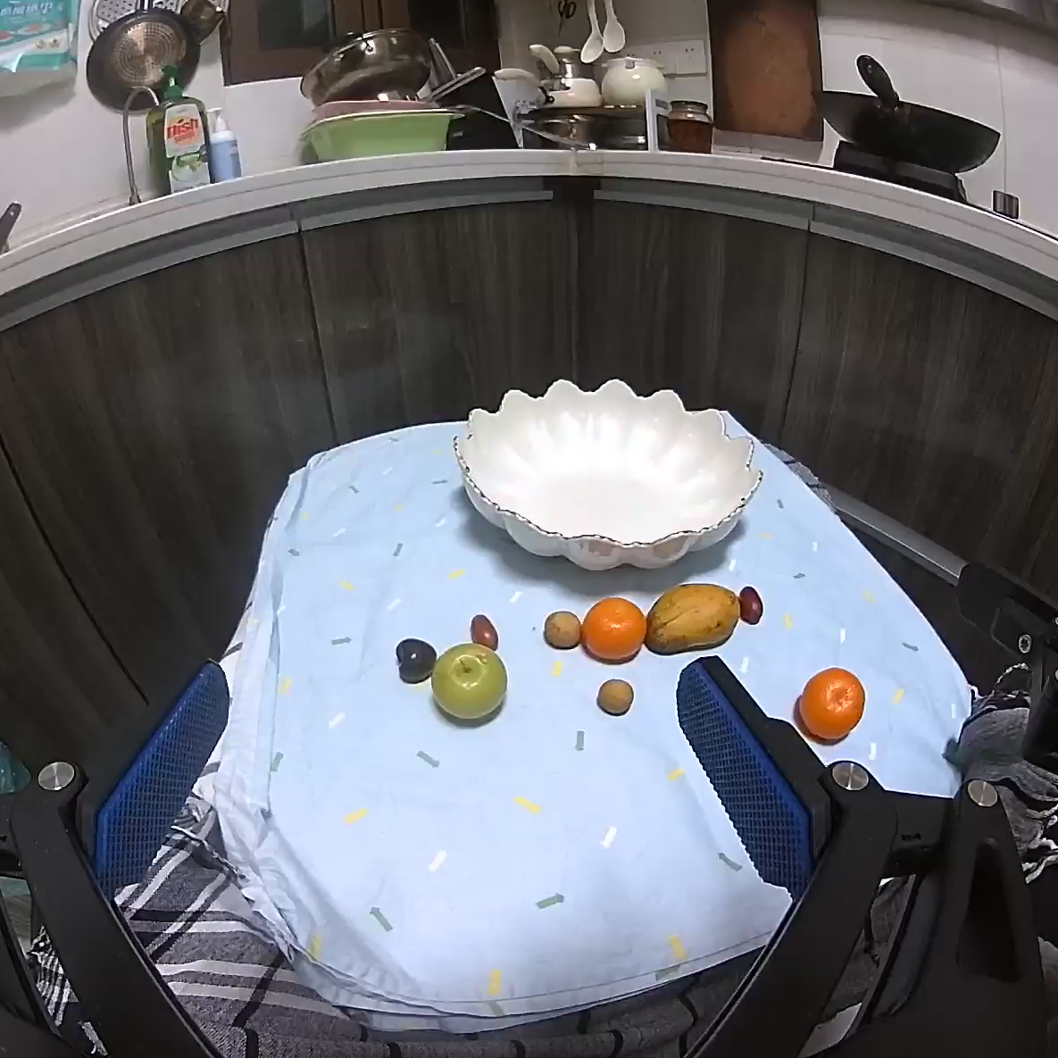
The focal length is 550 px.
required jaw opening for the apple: 47 mm
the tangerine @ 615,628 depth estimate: 360 mm
